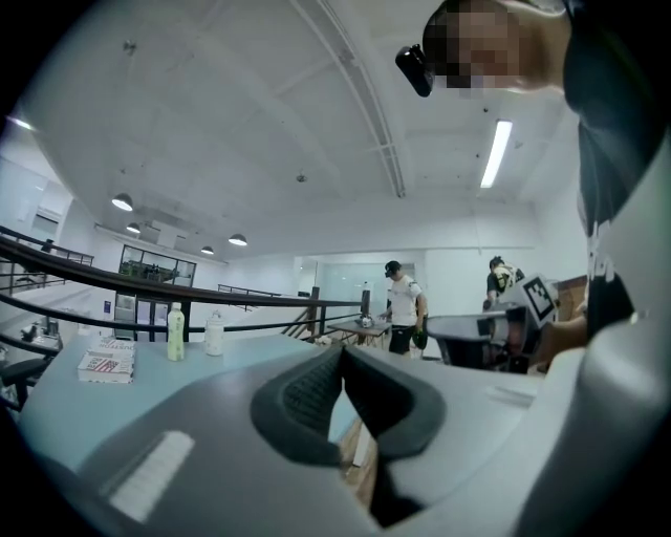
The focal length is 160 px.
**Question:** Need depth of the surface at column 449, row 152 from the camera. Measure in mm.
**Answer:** about 2069 mm

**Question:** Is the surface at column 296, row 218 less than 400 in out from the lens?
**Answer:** yes

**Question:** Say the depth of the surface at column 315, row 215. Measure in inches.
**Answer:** about 174.1 in

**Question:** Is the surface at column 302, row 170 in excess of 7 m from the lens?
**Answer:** no

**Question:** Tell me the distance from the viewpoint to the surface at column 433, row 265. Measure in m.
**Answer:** about 2.991 m

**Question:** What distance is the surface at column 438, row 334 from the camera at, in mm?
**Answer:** about 163 mm

